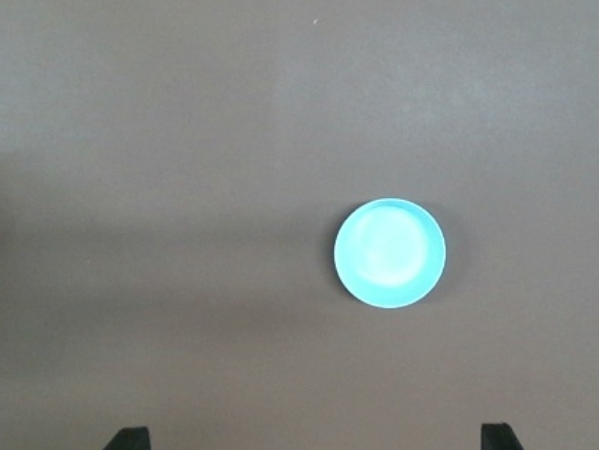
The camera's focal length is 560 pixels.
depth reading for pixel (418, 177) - 617 mm
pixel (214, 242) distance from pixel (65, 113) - 217 mm
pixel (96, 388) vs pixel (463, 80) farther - Pixel (96, 388)
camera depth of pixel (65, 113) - 646 mm
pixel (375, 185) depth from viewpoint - 623 mm
